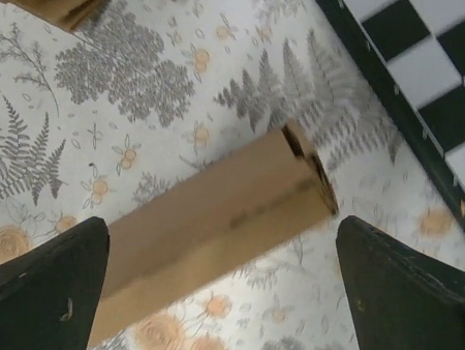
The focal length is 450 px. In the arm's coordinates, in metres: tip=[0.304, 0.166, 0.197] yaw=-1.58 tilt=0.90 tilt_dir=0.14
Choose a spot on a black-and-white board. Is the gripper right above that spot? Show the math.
Black-and-white board: pixel (464, 71)
Where the gripper would land: (243, 212)
Gap right in the picture: about 0.130 m
Gap up in the picture: about 0.084 m
Picture right, in the arm's axes = (cos(yaw), sin(yaw)) = (cos(-1.58), sin(-1.58)) = (-0.009, -1.000)
Picture up, in the arm's axes = (-sin(yaw), cos(yaw)) = (1.000, -0.009)
Move = gap right * picture right + gap up * picture up = 0.130 * (-0.009, -1.000) + 0.084 * (1.000, -0.009) = (0.083, -0.131) m
Target = tip + move = (0.304, 0.166) + (0.083, -0.131) = (0.387, 0.035) m
Length of the move = sqrt(0.083^2 + (-0.131)^2) = 0.155 m
Lined up (within 0.02 m)? 0.155 >= 0.02, so no
